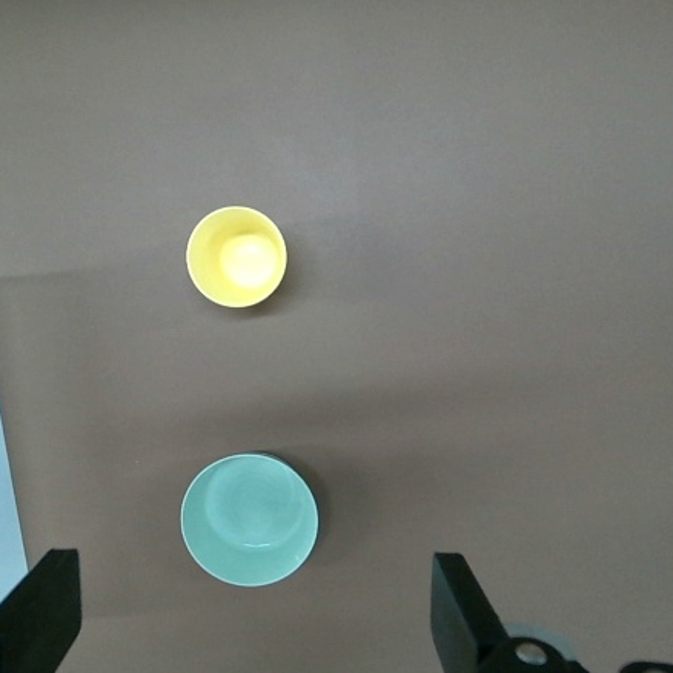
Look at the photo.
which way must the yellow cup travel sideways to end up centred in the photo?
right
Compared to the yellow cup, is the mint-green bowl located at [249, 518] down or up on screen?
down
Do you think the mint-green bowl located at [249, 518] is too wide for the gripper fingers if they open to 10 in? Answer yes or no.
no
